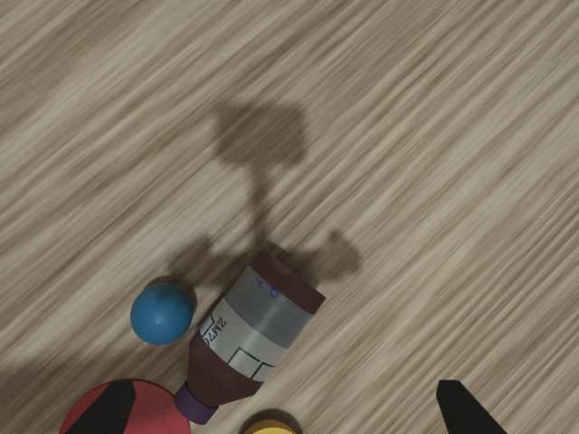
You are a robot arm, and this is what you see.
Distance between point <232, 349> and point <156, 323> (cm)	5.3
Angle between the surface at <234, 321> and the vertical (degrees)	52
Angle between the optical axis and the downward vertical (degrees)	10
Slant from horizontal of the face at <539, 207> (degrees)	0
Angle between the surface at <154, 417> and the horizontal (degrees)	0
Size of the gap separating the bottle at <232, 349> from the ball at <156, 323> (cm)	0.6
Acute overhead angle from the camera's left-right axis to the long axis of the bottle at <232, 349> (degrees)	52
